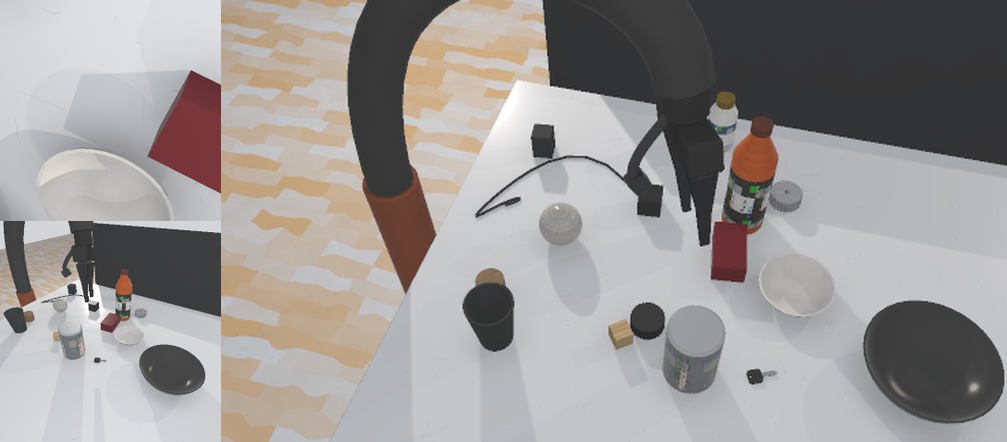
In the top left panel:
[request] What planar move lines the claw up with the bowl seen at (x=100, y=187), no forward motion (centimeters)?
[reply] 3cm to the left and 14cm down
[request] if the hand moves 7cm straight ahead, does it still fall short of the bowl seen at (x=100, y=187)
[reply] yep
